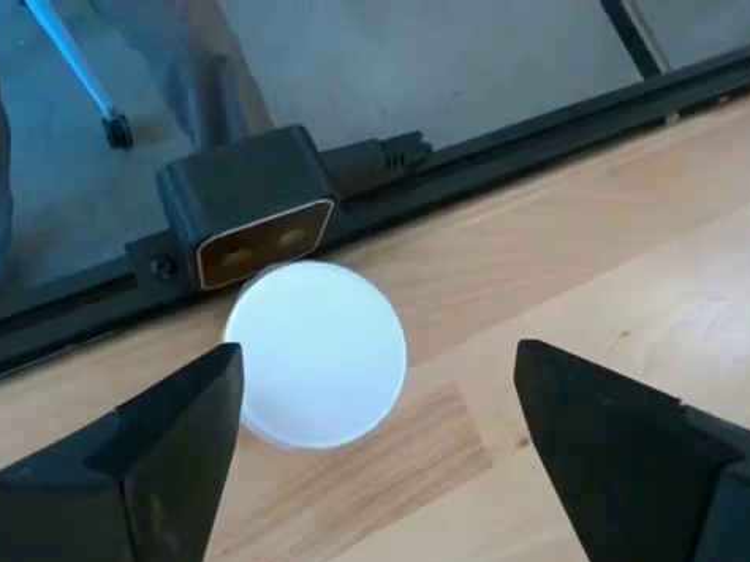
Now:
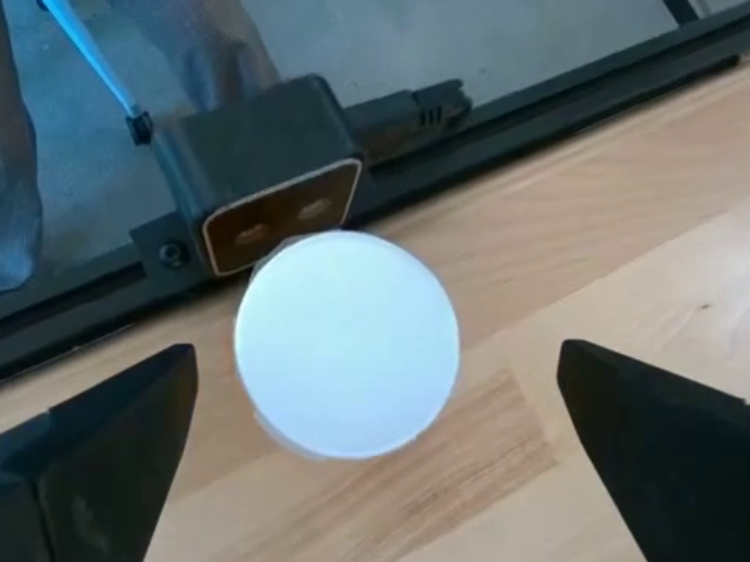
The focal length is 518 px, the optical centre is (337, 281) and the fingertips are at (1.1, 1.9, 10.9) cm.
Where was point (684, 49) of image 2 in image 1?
[617, 110]
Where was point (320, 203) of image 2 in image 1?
[297, 232]
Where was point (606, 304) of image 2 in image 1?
[540, 329]
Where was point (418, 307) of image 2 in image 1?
[373, 328]
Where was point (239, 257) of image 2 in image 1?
[224, 274]
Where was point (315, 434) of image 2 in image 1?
[287, 426]
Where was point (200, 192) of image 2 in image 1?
[196, 220]
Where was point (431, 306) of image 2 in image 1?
[384, 325]
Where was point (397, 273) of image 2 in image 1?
[359, 298]
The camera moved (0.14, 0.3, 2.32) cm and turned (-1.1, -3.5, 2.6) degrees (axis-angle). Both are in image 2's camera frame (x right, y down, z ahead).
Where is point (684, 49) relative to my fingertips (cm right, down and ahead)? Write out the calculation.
In image 1: (617, 110)
Lens distortion: small
With the camera's turn undone = (617, 110) rotated by (1.1, 3.5, -2.6) degrees = (653, 79)
Shift in x = 653 − 684 = -31 px
Pixels from centre = 653 − 337 = 316 px
Depth = (focal length × move right − pixels from centre × move ahead) ÷ shift = (518 × 0.14 − 316 × 2.32) ÷ (-31) = (72.52 − 733.12) ÷ (-31) = -660.6 ÷ (-31) = 21.3 cm
Right of the camera ≈ 14.5 cm
Down from the camera ≈ -9.7 cm
From the fingertips = (right, down, depth) − fingertips = (14.5, -9.7, 21.3) − (1.1, 1.9, 10.9) = (13.4, -11.6, 10.4) cm
If I closed now, would that point be between the fingertips? no
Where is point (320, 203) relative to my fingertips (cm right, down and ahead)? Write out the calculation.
In image 1: (297, 232)
Lens distortion: small
With the camera's turn undone = (297, 232) rotated by (1.1, 3.5, -2.6) degrees = (326, 223)
Shift in y = 223 − 203 = 20 px
Pixels from centre = 223 − 281 = -58 px
Depth = (focal length × move down − pixels from centre × move ahead) ÷ shift = (518 × 0.3 − (-58) × 2.32) ÷ 20 = (155.4 − (-134.56)) ÷ 20 = 289.96 ÷ 20 = 14.5 cm
Right of the camera = (x − centre x) × depth ÷ focal length = (320 − 337) × 14.5 ÷ 518 = -0.5 cm
Down from the camera = (y − centre y) × depth ÷ focal length = (203 − 281) × 14.5 ÷ 518 = -2.2 cm
From the fingertips = (right, down, depth) − fingertips = (-0.5, -2.2, 14.5) − (1.1, 1.9, 10.9) = (-1.6, -4.1, 3.6) cm
If I closed now, would that point be between the fingertips? no
